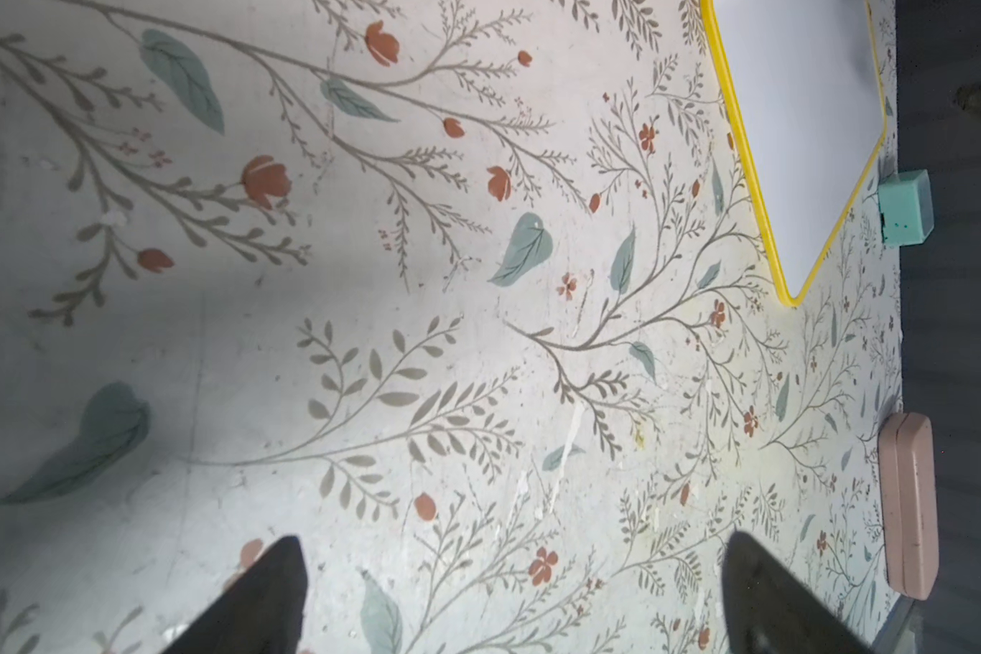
<question>Does the extended centerline of the gripper come within 5cm of the floral table cover at pixel (288, 217)?</question>
<answer>No</answer>
<question>How far to go forward till I'm level with the whiteboard at pixel (786, 2)?</question>
<answer>32cm.</answer>
<question>Give the lateral move that would center the gripper on the whiteboard at pixel (786, 2).</question>
<answer>Something like 19cm right.</answer>
<question>Distance from the jaw tips to the floral table cover at pixel (288, 217) along the approach axis?</question>
<answer>About 6cm, forward only.</answer>
